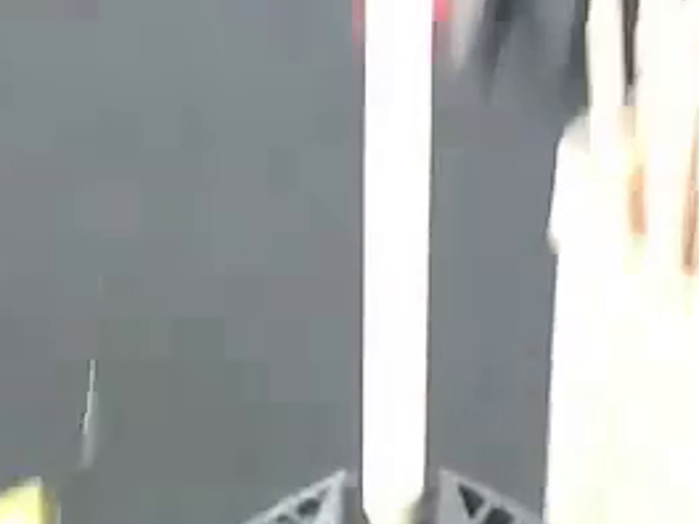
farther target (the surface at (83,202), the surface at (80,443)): the surface at (83,202)
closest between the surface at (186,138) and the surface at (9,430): the surface at (9,430)
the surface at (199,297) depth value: 16.9 inches
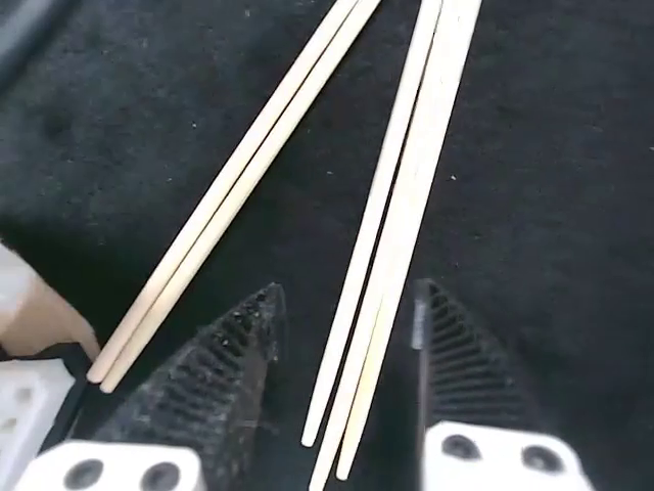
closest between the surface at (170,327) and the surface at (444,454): the surface at (444,454)
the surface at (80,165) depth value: 6.6 inches
